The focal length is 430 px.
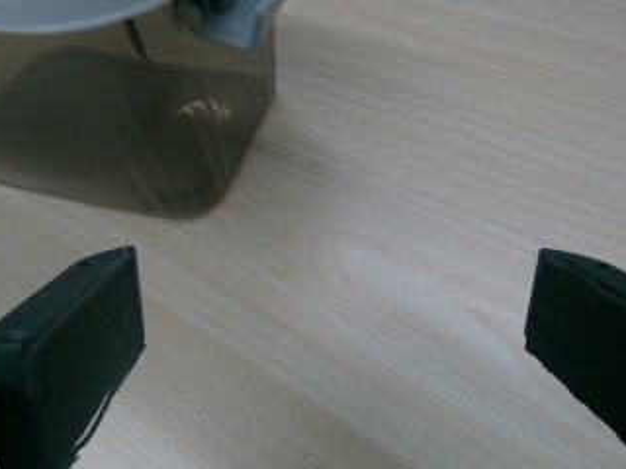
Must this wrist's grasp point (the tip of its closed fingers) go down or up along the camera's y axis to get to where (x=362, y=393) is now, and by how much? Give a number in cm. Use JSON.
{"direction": "down", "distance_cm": 5.8}

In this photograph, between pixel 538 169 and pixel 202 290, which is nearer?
pixel 202 290

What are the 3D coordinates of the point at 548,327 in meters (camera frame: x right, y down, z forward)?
(0.046, 0.018, 0.085)

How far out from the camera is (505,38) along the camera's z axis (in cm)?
29.8

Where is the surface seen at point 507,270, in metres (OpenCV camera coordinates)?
(0.091, 0.017, 0.202)

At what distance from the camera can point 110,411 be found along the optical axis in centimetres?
17.3

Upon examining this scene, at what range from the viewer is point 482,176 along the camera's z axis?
0.763 ft

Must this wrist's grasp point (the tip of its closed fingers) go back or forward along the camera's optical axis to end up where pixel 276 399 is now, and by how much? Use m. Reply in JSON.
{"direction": "forward", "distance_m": 0.061}

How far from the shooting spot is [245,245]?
21.4 centimetres

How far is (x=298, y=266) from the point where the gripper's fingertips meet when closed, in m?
0.095

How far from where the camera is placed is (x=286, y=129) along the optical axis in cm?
25.7

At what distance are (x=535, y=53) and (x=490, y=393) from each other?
0.232 m

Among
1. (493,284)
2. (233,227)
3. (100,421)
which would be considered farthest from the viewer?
(233,227)

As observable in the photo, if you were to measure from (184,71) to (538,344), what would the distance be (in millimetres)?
142

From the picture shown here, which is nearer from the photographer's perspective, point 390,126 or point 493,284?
point 493,284

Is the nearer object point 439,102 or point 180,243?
point 180,243

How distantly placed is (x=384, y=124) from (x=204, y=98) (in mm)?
121

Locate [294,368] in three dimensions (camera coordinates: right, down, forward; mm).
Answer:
(-8, 57, 181)

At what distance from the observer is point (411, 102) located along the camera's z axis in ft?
0.873

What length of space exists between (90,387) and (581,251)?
8.47 inches

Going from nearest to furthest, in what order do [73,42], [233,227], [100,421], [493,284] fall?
[73,42] < [100,421] < [493,284] < [233,227]

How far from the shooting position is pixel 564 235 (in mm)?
211

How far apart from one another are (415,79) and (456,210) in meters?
0.105

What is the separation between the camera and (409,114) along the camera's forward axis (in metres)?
0.261

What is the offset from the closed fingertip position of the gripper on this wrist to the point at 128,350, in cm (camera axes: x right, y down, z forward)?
(-3.9, 1.6, -3.3)

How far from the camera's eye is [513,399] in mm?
169

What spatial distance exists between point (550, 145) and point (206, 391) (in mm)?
222
